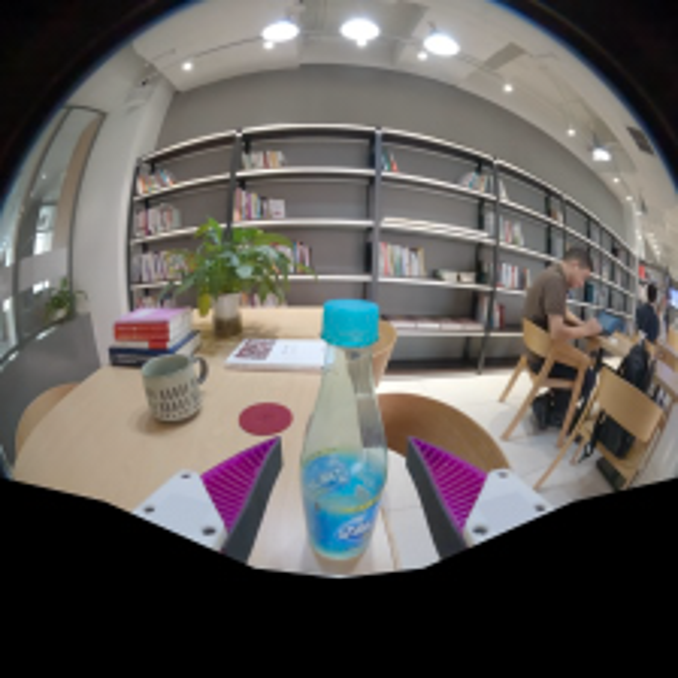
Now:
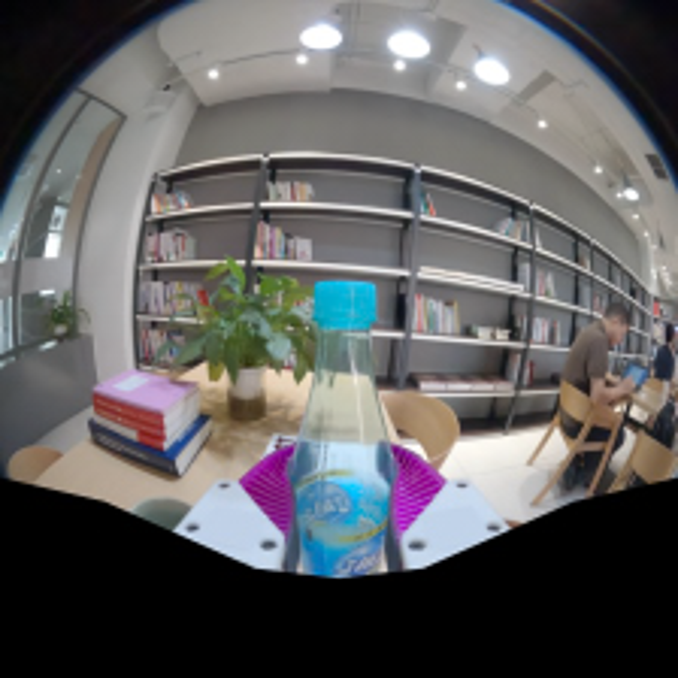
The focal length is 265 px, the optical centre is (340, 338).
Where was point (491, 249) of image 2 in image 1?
[457, 201]
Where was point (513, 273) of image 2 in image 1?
[479, 223]
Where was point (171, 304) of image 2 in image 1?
[161, 270]
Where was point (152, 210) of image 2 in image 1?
[139, 191]
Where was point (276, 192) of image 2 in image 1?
[251, 161]
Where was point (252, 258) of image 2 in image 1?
[232, 221]
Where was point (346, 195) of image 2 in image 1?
[315, 158]
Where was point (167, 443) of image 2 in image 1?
[170, 343]
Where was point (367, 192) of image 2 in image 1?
[334, 154]
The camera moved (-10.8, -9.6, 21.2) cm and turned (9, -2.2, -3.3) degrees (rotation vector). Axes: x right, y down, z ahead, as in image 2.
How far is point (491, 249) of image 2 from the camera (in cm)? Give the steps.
In image 1: (457, 201)
Lens distortion: too large to triangulate
Depth ≈ 193.5 cm
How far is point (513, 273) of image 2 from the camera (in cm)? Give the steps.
In image 1: (479, 223)
Lens distortion: too large to triangulate
Depth ≈ 196.0 cm
